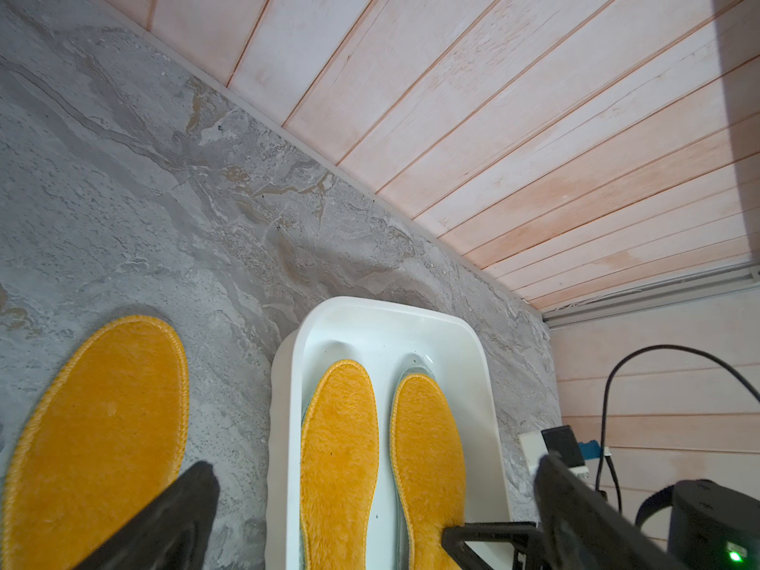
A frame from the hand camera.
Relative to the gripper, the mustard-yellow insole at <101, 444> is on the left.
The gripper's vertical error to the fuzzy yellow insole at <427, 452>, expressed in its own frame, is 0.19 metres down.
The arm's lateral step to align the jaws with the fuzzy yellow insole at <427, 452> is 0.05 metres to the right.
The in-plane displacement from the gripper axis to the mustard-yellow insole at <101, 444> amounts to 0.16 metres to the left and 0.07 metres down.
